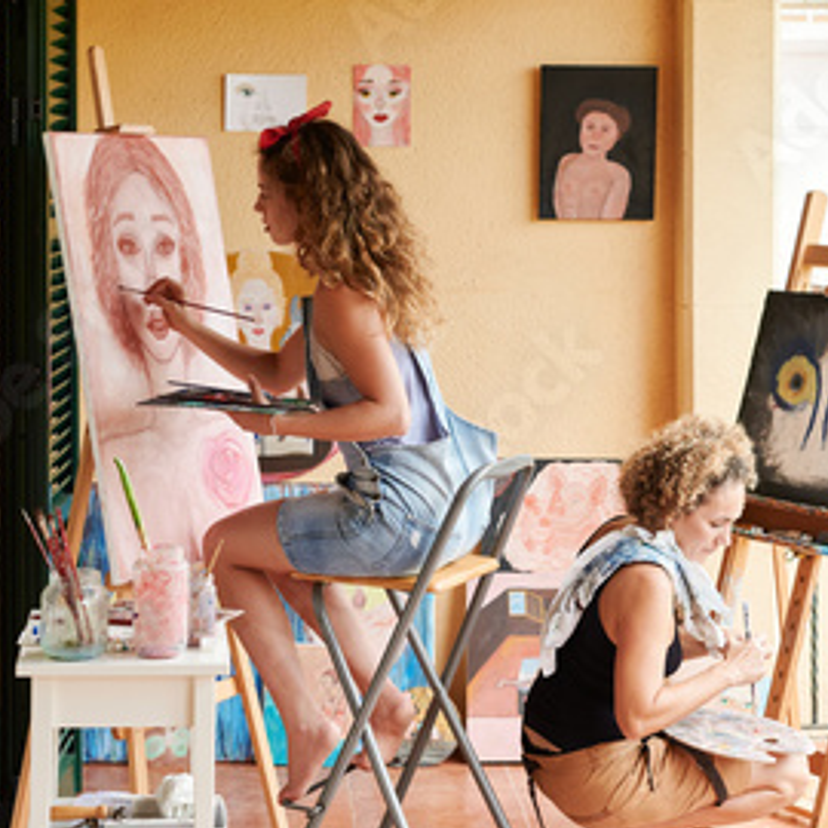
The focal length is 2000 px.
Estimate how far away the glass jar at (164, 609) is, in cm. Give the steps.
Edge pixels: (160, 544), (159, 659)
True size parallel to the image plane ~ 18.3 cm
Apparent size = sqrt((160 - 159)**2 + (659 - 544)**2) = 115 px
Depth = focal length * true size / apparent size = 2000 * 18.3 / 115 = 318.3 cm
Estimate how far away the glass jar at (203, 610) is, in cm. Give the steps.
Edge pixels: (200, 564), (198, 646)
True size parallel to the image plane ~ 13.7 cm
Apparent size = sqrt((200 - 198)**2 + (646 - 564)**2) = 82 px
Depth = focal length * true size / apparent size = 2000 * 13.7 / 82 = 334.1 cm
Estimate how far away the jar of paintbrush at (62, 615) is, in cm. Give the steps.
Edge pixels: (80, 568), (80, 660)
True size parallel to the image plane ~ 14.4 cm
Apparent size = 660 - 568 = 92 px
Depth = focal length * true size / apparent size = 2000 * 14.4 / 92 = 313.0 cm
